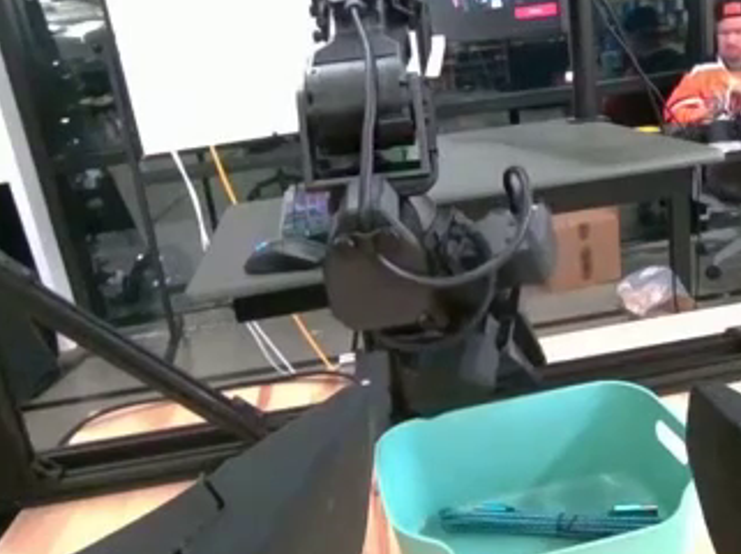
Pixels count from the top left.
you're the gripper. is the teal tray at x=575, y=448 less than 1m from your fingertips?
(A) No
(B) Yes
-> B
